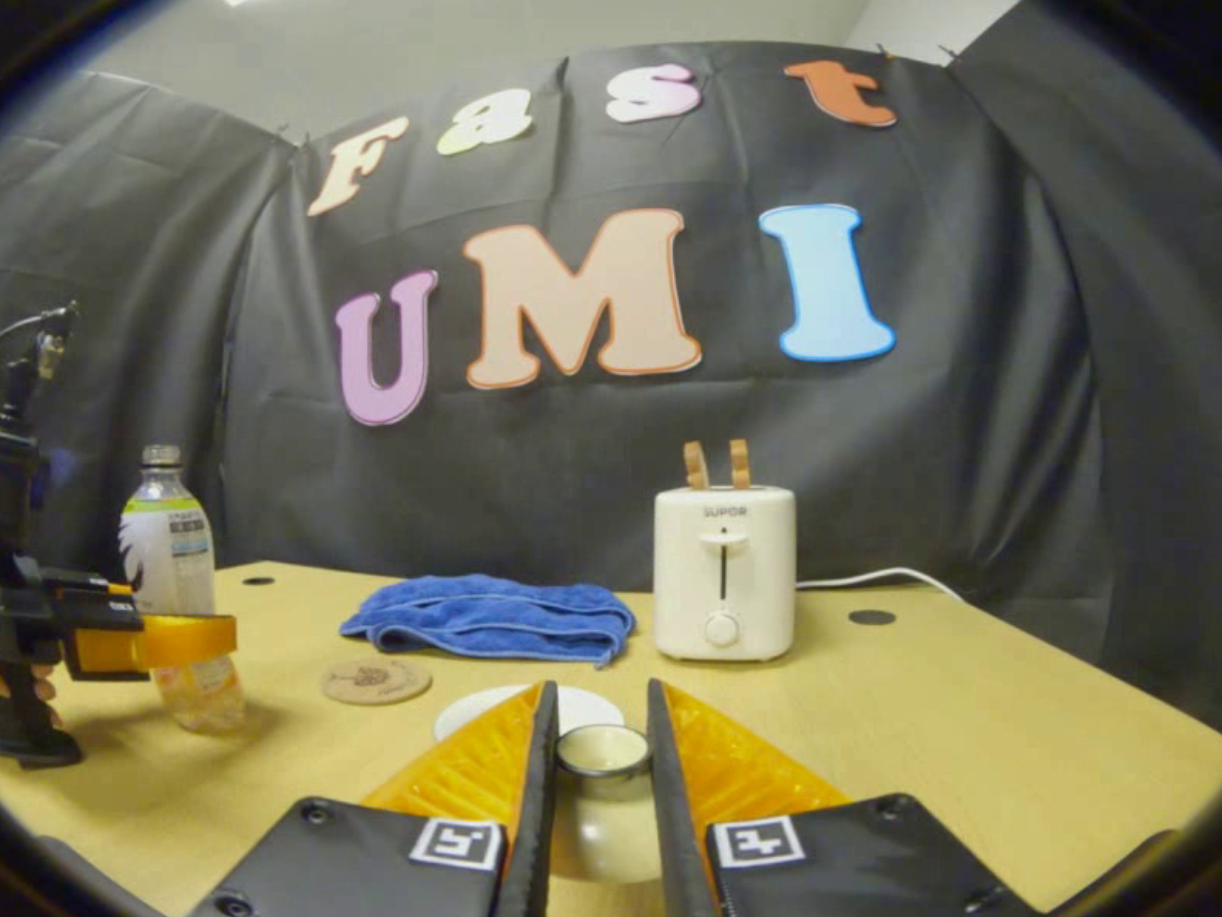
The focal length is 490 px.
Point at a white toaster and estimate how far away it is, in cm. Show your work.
Location: (725, 531)
Endpoints: (654, 572), (795, 572)
Apparent size = 795 − 654 = 141 px
Physical size ≈ 12.9 cm
Distance = focal length × physical size / apparent size = 490 × 12.9 / 141 = 44.8 cm
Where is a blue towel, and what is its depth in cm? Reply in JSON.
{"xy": [479, 616], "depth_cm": 49.0}
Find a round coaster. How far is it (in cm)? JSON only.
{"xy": [363, 681], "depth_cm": 36.4}
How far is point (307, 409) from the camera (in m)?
0.969
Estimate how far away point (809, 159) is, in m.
0.682
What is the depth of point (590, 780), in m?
0.107
